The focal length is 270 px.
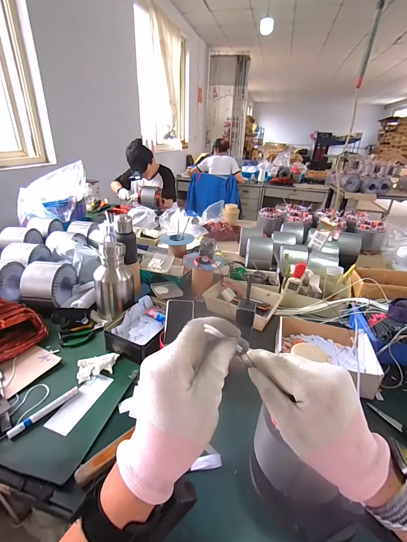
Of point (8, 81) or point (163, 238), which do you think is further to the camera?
point (8, 81)

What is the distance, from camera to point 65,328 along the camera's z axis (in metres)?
0.803

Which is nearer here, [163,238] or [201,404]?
[201,404]

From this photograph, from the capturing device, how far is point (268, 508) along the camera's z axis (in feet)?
1.461

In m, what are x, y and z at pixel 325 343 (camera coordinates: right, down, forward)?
(0.356, 0.211, 0.783)

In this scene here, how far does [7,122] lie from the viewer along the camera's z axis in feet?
6.253

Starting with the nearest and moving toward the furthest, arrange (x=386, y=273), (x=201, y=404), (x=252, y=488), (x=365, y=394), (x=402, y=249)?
(x=201, y=404)
(x=252, y=488)
(x=365, y=394)
(x=386, y=273)
(x=402, y=249)

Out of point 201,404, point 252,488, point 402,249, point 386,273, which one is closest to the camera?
point 201,404

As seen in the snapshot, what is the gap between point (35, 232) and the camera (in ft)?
3.898

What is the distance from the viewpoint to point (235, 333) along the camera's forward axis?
23.9 centimetres

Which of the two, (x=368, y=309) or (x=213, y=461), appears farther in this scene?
(x=368, y=309)

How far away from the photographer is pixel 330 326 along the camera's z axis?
32.02 inches

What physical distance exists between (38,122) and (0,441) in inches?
93.71

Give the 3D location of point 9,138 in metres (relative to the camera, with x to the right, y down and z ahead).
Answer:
(-1.405, -0.964, 1.938)

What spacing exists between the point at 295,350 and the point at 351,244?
94.9 cm

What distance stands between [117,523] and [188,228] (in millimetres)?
1446

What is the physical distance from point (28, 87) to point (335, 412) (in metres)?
2.737

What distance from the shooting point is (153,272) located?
1.067 m

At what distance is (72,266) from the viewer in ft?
3.071

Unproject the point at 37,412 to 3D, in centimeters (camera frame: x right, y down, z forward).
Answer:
(-35.2, 30.0, 56.5)

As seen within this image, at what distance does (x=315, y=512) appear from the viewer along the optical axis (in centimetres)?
42.2

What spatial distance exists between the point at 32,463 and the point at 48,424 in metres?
0.084

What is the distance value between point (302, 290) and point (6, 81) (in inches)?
94.65
